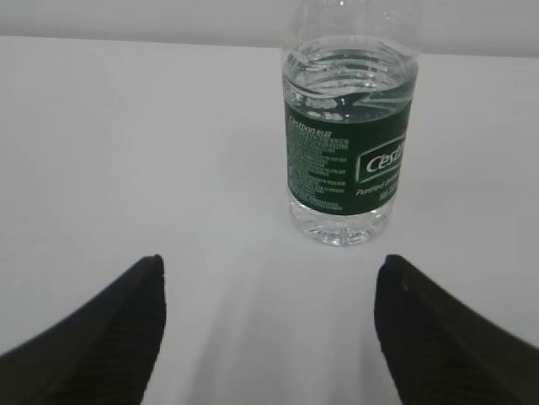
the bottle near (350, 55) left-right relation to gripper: Right
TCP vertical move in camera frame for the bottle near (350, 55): Up
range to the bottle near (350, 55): 162 mm
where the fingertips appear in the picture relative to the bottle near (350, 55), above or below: Below
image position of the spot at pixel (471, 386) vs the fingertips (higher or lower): Lower
